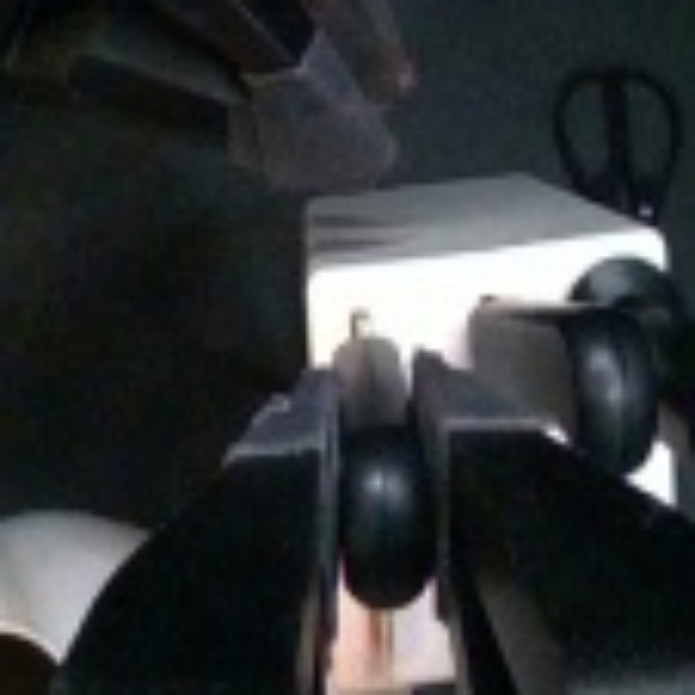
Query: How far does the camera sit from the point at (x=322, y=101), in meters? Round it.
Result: 0.18 meters.
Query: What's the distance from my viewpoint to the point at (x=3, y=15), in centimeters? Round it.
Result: 17 centimeters.
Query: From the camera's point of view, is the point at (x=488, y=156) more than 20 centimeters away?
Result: Yes.
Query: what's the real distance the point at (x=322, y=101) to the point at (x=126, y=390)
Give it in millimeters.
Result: 169 millimeters.
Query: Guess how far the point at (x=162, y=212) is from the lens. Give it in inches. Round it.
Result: 14 inches.
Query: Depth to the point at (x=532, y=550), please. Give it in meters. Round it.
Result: 0.09 meters.
